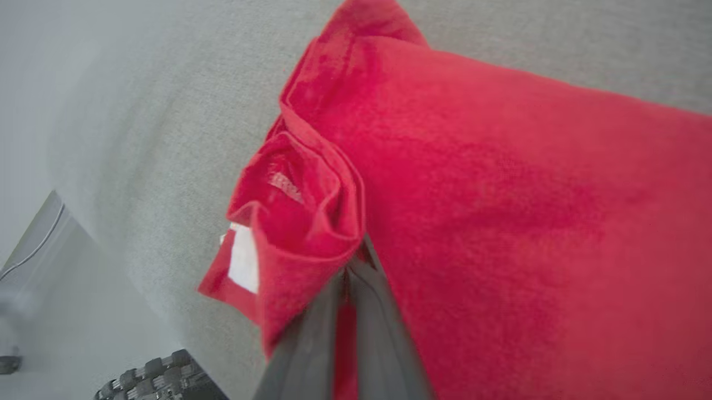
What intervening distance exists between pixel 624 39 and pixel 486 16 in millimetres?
68

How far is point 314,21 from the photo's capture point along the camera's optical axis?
190mm

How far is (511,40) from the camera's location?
5.48 inches

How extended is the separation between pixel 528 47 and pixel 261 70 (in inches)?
6.63

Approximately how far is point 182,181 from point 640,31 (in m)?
0.278

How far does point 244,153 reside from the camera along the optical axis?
0.596ft

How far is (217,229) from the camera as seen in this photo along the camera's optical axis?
17.4cm

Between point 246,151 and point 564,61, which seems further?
point 246,151

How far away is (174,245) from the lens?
0.607ft

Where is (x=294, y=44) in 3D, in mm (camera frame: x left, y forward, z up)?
(44, 190, 124)

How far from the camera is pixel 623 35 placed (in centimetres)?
12.1

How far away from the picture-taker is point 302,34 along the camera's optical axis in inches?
7.50

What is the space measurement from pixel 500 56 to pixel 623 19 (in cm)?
6.0

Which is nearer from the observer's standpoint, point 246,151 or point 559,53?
point 559,53

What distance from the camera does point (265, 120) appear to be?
0.182 meters

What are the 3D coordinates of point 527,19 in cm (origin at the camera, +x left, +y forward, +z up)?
(-9.1, 14.1, 10.7)

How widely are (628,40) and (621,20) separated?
0.55 inches

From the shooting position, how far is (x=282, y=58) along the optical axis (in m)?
0.190

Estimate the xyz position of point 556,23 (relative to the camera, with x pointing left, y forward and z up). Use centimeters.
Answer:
(-10.3, 13.4, 10.1)

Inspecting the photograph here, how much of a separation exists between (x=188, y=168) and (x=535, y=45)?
228 mm
